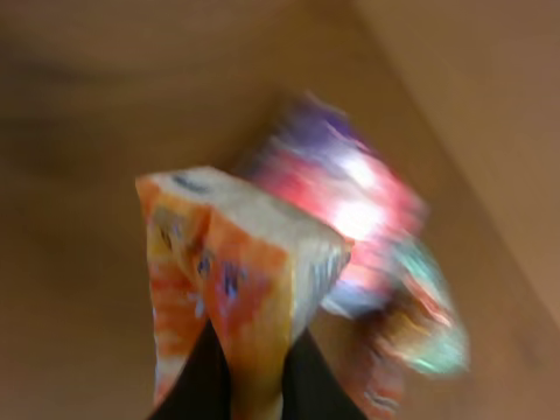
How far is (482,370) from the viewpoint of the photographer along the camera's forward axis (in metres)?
0.41

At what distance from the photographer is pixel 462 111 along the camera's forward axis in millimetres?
491

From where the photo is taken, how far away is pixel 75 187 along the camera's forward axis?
0.25m

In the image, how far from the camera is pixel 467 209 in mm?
480

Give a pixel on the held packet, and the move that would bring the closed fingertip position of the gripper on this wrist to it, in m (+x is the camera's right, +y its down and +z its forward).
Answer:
(345,198), offset (0.056, -0.043, 0.191)

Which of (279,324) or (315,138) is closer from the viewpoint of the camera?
(279,324)

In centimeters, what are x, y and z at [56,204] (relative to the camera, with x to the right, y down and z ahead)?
(-14.8, -0.3, 23.9)

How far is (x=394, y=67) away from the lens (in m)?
0.49

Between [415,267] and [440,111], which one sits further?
[440,111]

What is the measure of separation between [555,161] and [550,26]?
0.487ft

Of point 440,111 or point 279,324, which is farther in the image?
point 440,111

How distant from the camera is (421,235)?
0.42m

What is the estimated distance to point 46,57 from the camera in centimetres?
26.2

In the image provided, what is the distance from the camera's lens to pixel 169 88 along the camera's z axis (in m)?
0.31

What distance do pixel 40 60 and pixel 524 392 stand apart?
0.56 m

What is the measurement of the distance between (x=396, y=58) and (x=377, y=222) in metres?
0.30

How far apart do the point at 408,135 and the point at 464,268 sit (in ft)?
0.54

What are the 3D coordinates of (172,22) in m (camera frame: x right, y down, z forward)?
(-0.097, -0.168, 0.329)
